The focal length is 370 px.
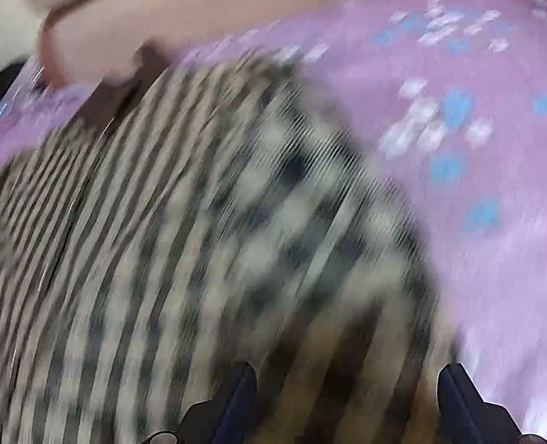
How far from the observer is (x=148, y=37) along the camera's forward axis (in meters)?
0.55

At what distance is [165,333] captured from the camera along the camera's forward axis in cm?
20.5

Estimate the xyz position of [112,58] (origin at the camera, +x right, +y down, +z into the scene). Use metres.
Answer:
(-0.295, -0.291, 0.575)

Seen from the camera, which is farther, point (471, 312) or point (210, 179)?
point (210, 179)

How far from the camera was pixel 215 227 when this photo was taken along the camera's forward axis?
23.5 cm

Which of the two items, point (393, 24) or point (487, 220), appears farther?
point (393, 24)

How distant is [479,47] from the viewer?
321 millimetres

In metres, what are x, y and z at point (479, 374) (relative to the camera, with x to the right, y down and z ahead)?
(0.097, 0.072, 0.148)

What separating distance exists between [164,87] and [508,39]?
1.265 feet

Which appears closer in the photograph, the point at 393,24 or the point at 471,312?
the point at 471,312

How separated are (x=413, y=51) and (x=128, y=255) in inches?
12.73

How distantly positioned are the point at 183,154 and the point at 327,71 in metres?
0.16

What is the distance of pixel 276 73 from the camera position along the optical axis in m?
0.32

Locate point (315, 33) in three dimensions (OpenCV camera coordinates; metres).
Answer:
(0.042, -0.232, 0.416)

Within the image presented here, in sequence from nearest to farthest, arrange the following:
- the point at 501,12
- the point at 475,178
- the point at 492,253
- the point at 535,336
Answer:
the point at 535,336 < the point at 492,253 < the point at 475,178 < the point at 501,12

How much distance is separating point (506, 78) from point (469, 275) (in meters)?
0.22

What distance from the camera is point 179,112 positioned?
0.35 metres

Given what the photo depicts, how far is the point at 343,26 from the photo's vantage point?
0.41 meters

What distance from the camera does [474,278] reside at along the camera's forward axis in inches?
7.13

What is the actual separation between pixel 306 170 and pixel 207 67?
0.25m

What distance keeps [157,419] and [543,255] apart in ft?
0.78

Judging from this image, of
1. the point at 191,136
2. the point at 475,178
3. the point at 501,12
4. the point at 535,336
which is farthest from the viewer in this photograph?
the point at 501,12

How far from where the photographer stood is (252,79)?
323mm
